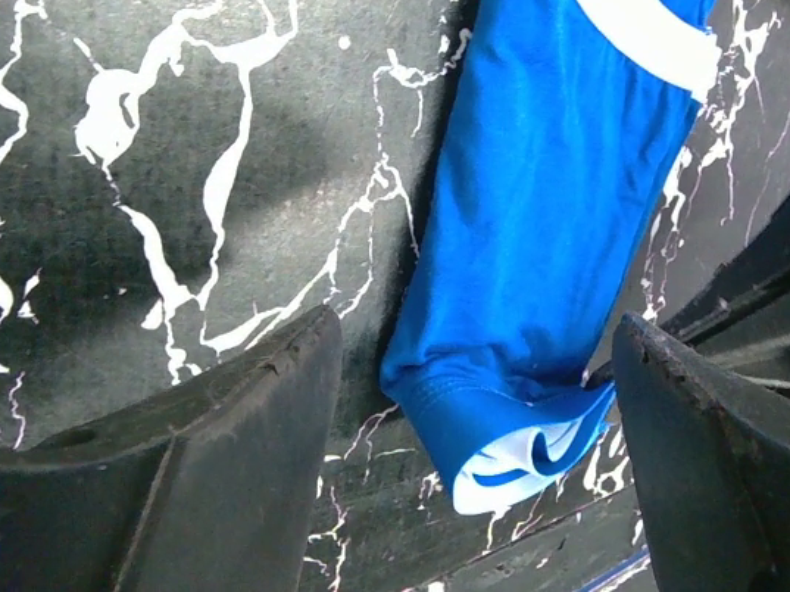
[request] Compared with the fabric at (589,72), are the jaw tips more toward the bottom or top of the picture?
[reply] Bottom
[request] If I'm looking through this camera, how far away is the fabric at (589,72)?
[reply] 199mm
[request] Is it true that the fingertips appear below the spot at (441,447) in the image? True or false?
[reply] False
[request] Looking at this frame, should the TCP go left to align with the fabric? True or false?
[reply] False
